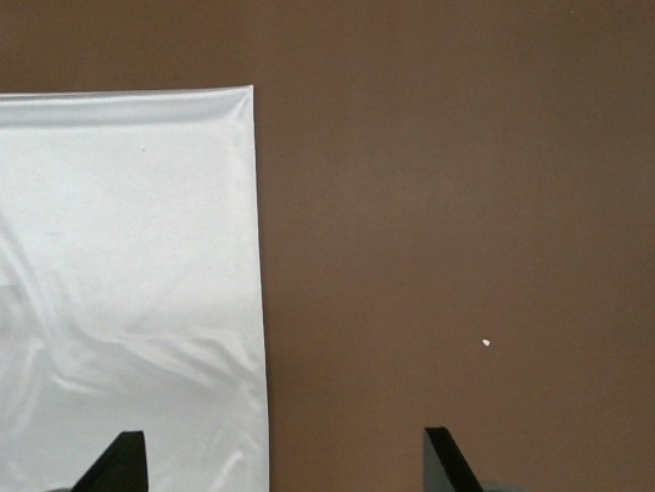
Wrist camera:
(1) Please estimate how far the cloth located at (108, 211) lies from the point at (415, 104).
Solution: 43.2 cm
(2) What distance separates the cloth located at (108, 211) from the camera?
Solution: 61.9 cm
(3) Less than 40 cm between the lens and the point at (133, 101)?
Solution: no
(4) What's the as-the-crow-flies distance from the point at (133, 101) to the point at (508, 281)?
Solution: 55.6 cm
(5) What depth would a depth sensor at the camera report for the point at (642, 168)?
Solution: 64.8 cm
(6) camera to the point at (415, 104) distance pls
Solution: 63.6 cm
